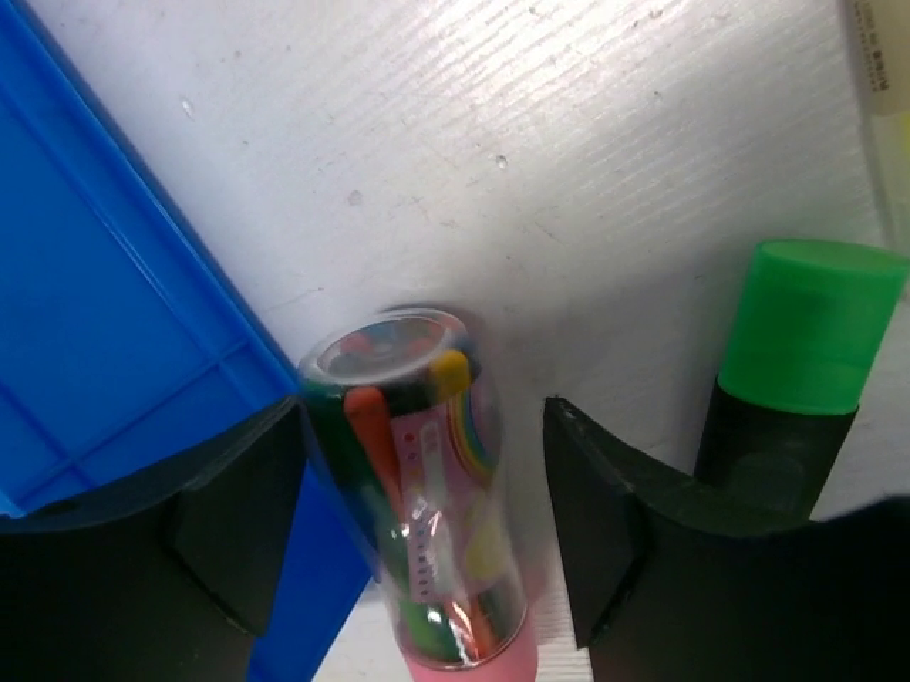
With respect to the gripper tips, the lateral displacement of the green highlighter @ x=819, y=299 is 7.6 centimetres to the right.
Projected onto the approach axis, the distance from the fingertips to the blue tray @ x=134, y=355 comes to 0.6 centimetres.
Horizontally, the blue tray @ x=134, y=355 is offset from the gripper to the left.
